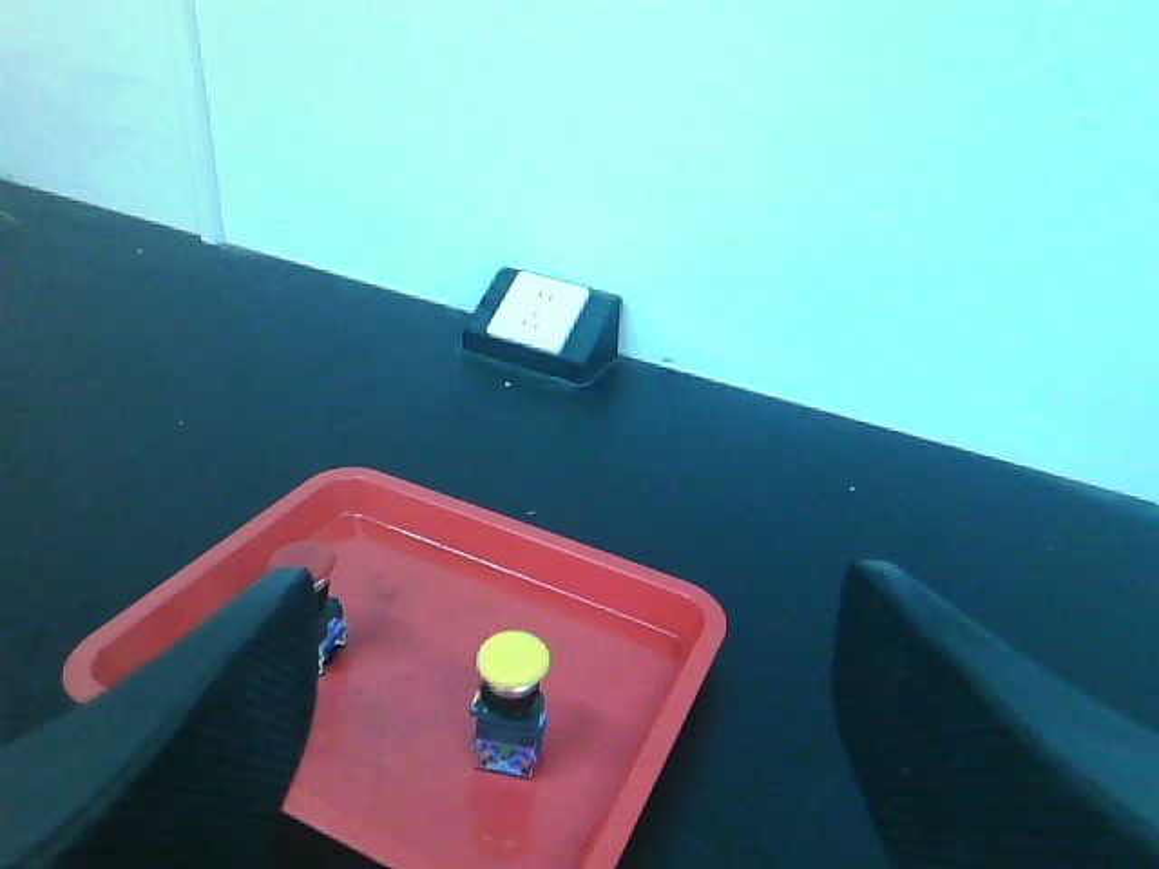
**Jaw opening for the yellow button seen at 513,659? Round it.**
about 4 centimetres

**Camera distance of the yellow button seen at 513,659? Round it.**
about 47 centimetres

